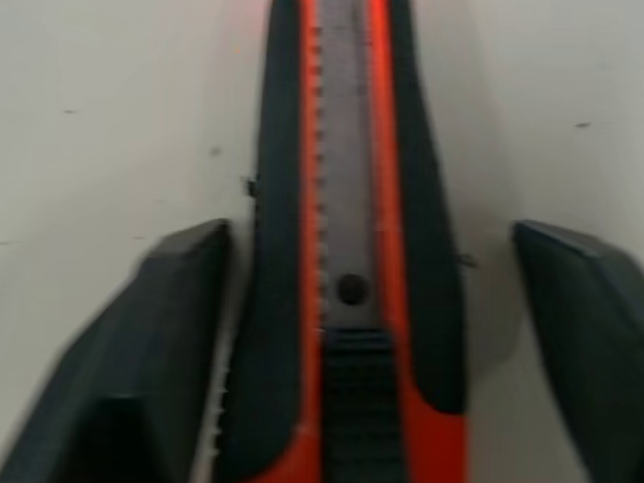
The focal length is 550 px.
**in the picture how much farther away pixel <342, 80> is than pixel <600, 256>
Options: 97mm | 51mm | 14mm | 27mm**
27mm

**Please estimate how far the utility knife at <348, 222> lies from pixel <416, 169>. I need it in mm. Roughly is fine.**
14mm

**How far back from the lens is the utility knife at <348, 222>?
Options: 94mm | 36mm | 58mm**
94mm

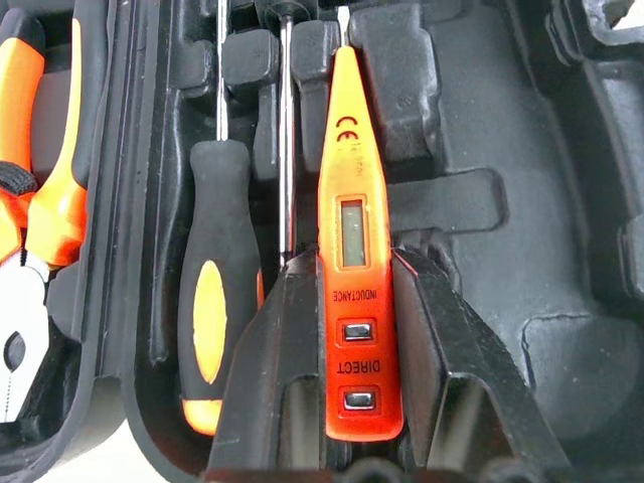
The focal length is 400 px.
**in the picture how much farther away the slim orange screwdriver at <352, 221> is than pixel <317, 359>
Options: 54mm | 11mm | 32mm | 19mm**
32mm

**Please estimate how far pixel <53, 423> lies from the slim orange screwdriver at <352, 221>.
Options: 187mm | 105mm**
105mm

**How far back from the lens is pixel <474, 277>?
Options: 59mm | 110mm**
110mm

